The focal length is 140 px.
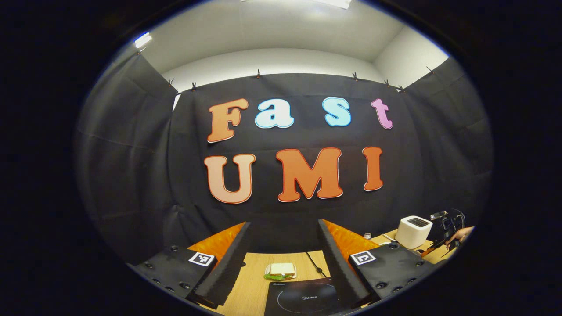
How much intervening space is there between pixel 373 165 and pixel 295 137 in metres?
0.50

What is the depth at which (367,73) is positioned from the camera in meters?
1.47

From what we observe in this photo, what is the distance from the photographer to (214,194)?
2.229ft

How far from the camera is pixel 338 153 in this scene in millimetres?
716

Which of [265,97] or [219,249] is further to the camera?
[265,97]

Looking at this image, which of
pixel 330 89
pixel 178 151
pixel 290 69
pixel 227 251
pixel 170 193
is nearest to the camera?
pixel 227 251

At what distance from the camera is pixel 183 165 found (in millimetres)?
701

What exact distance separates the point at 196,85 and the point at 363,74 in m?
2.23

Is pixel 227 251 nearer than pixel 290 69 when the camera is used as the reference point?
Yes

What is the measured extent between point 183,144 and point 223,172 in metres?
0.37

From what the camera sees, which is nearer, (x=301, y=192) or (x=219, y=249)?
(x=219, y=249)

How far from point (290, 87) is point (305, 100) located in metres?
0.17

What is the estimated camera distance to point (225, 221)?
669mm

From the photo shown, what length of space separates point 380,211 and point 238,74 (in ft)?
7.26

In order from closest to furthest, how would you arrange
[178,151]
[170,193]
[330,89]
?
[170,193], [178,151], [330,89]

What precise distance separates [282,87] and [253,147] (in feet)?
1.77

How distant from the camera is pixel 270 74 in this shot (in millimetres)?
920

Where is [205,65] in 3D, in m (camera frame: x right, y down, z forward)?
(-1.317, -1.856, 1.620)

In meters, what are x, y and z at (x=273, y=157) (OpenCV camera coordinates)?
(-0.040, -0.007, 0.723)

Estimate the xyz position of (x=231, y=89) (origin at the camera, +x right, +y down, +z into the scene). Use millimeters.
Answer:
(-378, -606, 895)

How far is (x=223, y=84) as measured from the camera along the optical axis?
3.029 ft

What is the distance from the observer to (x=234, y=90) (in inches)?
34.95

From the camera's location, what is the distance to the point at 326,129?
2.492ft
